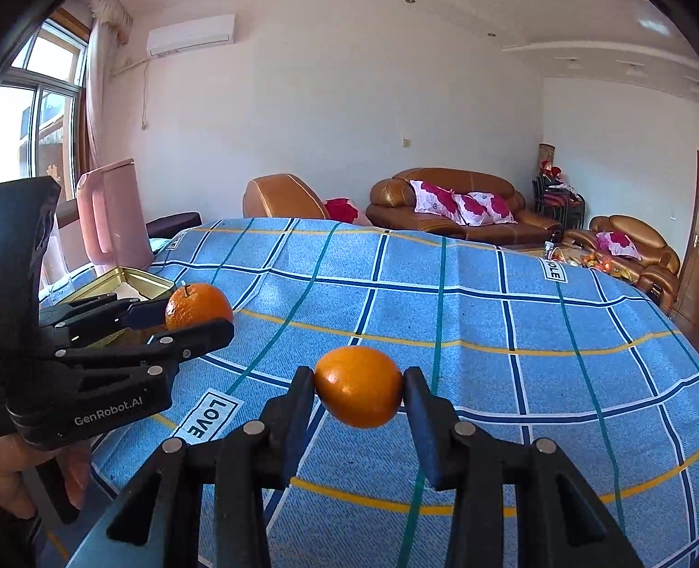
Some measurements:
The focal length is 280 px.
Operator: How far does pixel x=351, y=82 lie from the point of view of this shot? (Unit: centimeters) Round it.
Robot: Roughly 217 cm from the viewpoint.
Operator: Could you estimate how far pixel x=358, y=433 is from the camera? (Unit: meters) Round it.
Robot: Around 0.17 m.
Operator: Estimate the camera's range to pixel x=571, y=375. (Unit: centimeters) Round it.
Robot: About 19 cm from the camera.
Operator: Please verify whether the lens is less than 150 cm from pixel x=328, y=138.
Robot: no
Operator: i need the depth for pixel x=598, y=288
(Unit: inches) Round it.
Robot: Around 10 in.
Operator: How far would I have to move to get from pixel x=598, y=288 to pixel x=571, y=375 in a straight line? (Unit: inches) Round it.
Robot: Just about 7 in.
